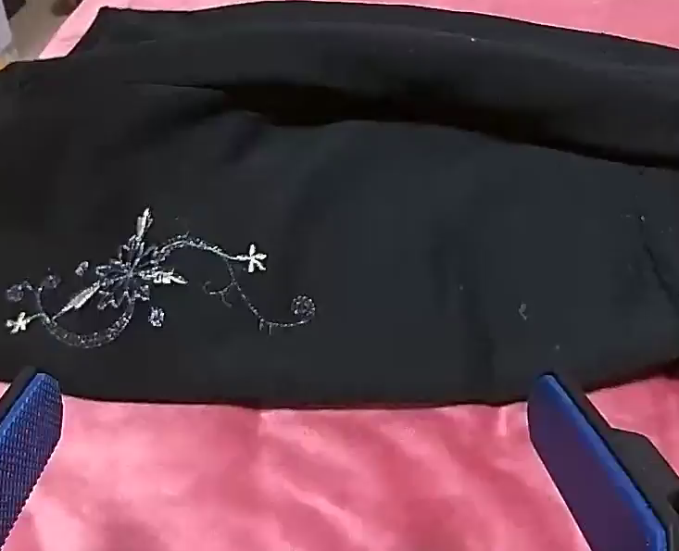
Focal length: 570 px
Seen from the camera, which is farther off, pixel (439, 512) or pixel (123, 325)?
pixel (123, 325)
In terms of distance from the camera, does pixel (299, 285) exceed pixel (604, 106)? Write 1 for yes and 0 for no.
0
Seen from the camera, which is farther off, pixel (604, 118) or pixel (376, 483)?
pixel (604, 118)
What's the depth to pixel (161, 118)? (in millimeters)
approx. 292 millimeters
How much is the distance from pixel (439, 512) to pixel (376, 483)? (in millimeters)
approx. 26 millimeters
